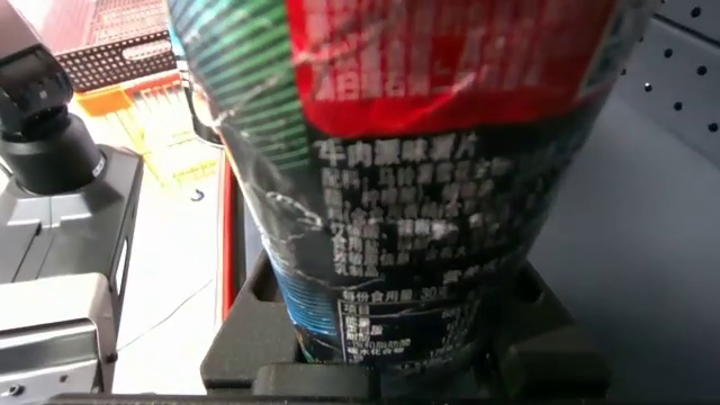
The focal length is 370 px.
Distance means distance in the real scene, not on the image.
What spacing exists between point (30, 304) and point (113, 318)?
0.066m

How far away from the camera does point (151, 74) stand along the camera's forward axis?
625mm

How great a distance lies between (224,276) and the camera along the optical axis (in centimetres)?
19.8

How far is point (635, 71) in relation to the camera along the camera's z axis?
0.273 m

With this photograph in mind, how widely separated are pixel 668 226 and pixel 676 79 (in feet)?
0.358

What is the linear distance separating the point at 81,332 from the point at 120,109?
0.454 meters

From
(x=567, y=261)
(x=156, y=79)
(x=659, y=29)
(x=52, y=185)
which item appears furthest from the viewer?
(x=156, y=79)

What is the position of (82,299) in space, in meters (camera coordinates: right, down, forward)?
(-0.251, 0.090, 0.335)

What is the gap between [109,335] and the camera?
33.7cm

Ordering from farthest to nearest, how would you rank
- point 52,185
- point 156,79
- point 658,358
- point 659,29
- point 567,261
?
point 156,79 > point 52,185 > point 659,29 > point 567,261 > point 658,358

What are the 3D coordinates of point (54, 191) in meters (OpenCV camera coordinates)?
(-0.339, -0.011, 0.409)

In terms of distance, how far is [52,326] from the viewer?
1.040 ft

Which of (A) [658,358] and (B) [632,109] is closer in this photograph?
(A) [658,358]

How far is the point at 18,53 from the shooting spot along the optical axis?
0.336 meters

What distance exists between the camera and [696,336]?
169mm

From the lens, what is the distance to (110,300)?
1.149 feet

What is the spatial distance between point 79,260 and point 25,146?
12.8cm

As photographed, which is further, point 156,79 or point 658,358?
point 156,79

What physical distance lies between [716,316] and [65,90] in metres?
0.536

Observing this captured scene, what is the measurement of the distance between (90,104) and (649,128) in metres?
0.757

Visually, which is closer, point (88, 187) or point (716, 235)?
point (716, 235)

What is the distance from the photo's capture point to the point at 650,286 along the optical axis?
0.187 m

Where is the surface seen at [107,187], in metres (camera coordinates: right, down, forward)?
(-0.298, -0.017, 0.436)
